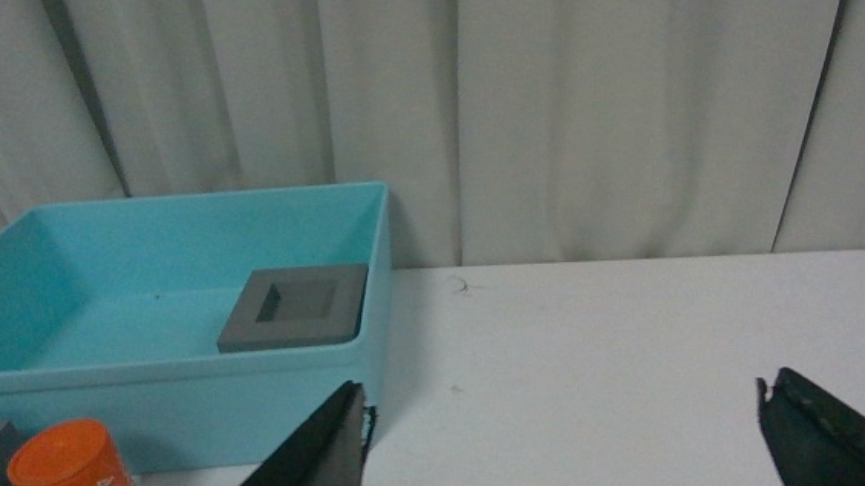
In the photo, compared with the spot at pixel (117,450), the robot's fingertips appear higher.
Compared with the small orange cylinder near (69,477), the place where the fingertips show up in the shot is higher.
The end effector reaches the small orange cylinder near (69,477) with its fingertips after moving 227 mm left, 189 mm down and 136 mm forward.
